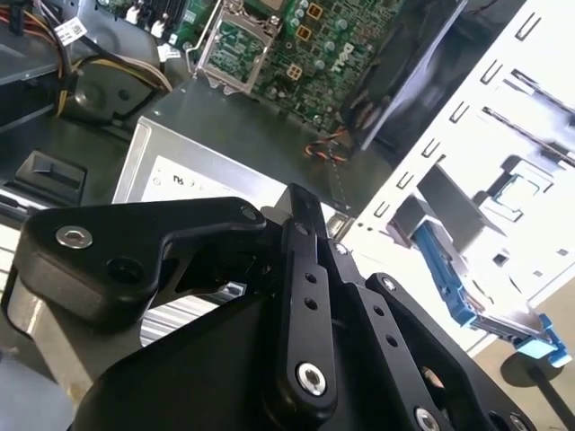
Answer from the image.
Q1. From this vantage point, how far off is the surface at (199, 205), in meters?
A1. I'd say 0.102 m.

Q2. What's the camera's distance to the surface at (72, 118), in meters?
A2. Maybe 0.342 m.

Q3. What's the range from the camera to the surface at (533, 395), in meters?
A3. 2.005 m, roughly.

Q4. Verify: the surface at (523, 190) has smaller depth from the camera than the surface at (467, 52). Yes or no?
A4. no

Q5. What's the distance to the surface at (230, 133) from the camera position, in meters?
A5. Looks like 0.242 m.

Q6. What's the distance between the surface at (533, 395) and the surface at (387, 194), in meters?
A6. Close to 2.477 m.

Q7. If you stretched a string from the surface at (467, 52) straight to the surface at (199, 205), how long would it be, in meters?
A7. Around 0.165 m, point to point.

